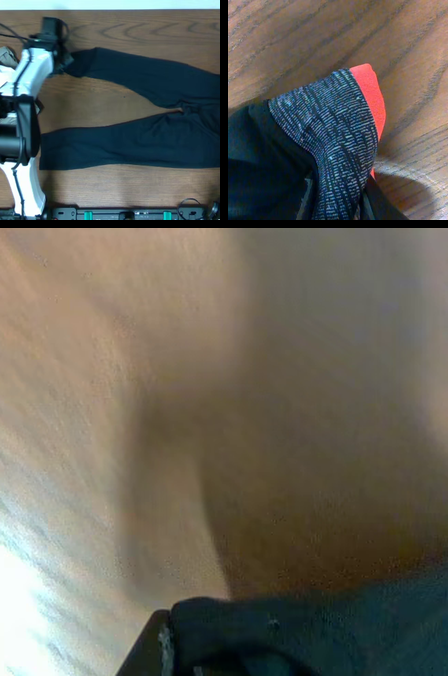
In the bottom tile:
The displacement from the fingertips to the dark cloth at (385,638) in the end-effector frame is 0.075 m to the right, 0.053 m down and 0.049 m forward.
